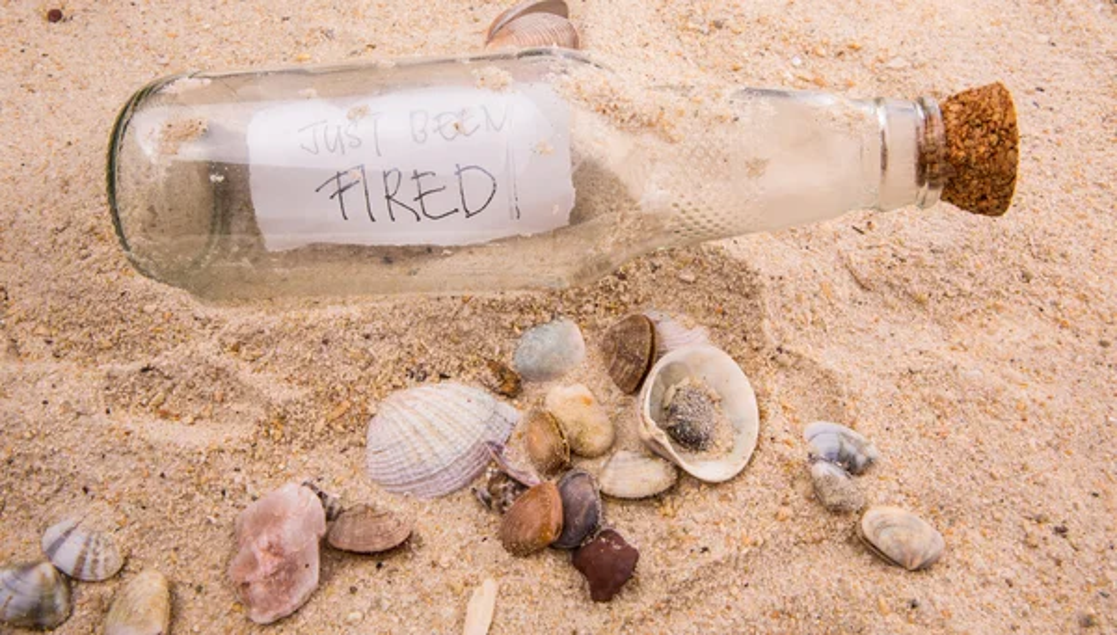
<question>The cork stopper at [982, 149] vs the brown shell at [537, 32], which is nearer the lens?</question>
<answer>The cork stopper.</answer>
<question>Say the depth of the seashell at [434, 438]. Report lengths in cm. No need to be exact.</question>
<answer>About 30 centimeters.</answer>
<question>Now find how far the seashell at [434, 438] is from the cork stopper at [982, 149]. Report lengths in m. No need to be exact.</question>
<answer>About 0.15 meters.</answer>
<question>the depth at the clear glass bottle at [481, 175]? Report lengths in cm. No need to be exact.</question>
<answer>About 31 centimeters.</answer>
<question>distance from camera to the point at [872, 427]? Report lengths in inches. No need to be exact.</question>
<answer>About 12 inches.</answer>
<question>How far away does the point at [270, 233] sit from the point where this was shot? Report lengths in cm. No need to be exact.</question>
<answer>About 32 centimeters.</answer>
